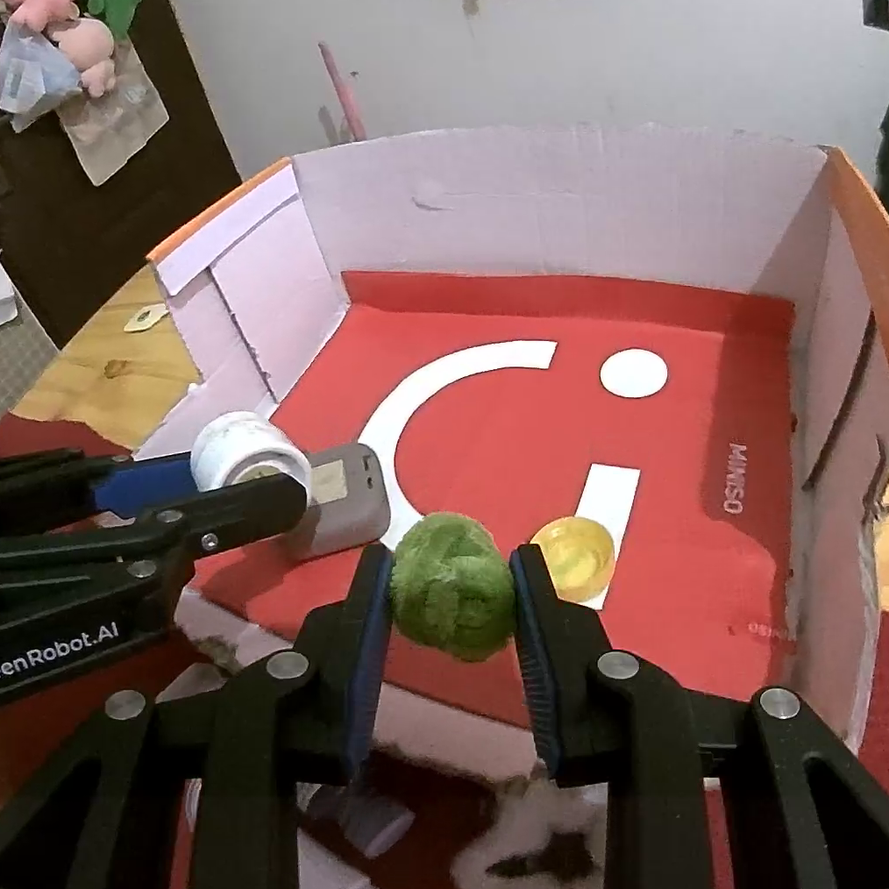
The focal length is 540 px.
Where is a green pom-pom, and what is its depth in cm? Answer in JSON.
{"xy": [453, 590], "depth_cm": 10.2}
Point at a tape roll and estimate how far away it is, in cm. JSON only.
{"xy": [239, 447], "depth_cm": 15.4}
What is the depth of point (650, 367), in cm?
24.4
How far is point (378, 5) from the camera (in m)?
1.001
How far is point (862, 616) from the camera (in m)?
0.101
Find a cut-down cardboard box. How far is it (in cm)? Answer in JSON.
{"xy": [672, 337], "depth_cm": 25.2}
